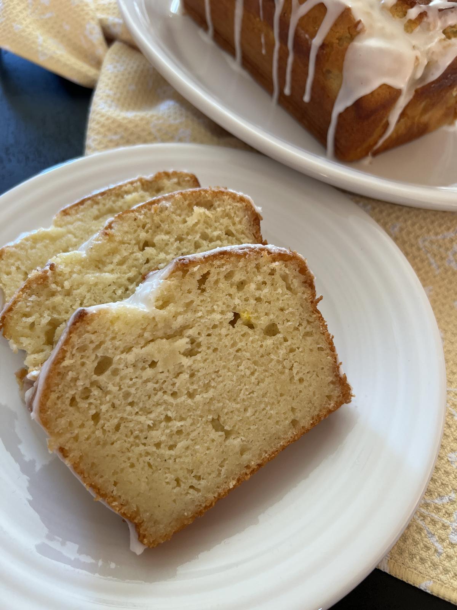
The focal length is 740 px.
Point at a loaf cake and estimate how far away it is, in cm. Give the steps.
Pixel: (190, 384)
Edge pixels: (71, 466), (315, 293)
Size in pixels = sqrt((315 - 71)**2 + (466 - 293)**2) = 299 px
Actual size ~ 10.2 cm
Depth = focal length * actual size / size in pixels = 740 * 10.2 / 299 = 25.2 cm
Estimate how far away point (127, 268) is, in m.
0.27
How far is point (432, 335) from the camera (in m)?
0.27
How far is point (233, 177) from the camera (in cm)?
32.7
